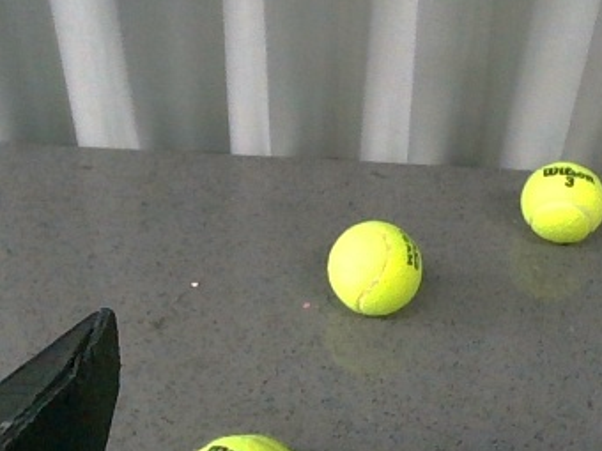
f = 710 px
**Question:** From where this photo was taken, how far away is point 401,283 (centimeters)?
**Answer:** 48.4 cm

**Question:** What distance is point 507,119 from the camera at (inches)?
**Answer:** 27.3 in

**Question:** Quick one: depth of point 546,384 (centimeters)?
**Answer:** 46.4 cm

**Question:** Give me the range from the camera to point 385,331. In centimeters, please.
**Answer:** 50.4 cm

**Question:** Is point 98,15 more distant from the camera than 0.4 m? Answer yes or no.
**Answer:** Yes

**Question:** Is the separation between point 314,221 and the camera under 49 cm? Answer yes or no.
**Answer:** No

